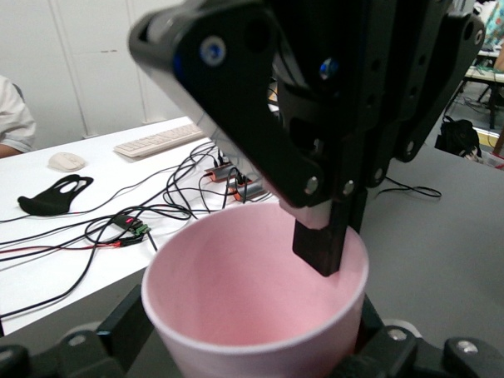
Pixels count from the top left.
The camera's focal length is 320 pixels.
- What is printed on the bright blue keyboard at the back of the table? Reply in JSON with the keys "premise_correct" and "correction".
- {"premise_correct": false, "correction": "The keyboard is not bright blue; it is a pale white or beige colour."}
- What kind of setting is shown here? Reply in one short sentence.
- It is an indoor workspace with a white tabletop and a grey surface beside it.
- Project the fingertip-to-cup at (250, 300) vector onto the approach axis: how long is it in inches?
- about 0.4 inches
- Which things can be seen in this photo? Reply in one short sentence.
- A pink cup, black robot gripper parts, a keyboard, a mouse, a black face mask and a tangle of cables are in view.
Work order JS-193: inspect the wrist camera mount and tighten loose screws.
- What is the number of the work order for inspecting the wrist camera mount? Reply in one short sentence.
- The work order number is JS-193.
